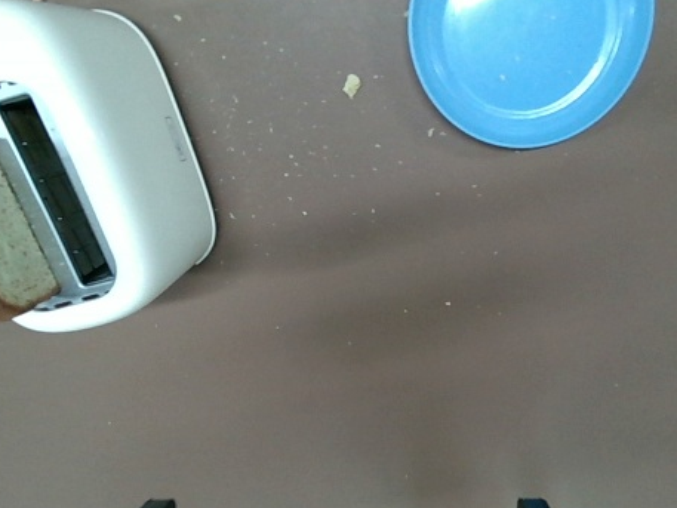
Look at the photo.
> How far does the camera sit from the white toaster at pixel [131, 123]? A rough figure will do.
44cm
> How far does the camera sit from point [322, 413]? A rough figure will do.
62cm
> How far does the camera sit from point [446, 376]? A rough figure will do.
60cm
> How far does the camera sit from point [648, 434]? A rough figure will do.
60cm
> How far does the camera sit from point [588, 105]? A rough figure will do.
49cm
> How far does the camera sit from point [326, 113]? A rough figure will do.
53cm
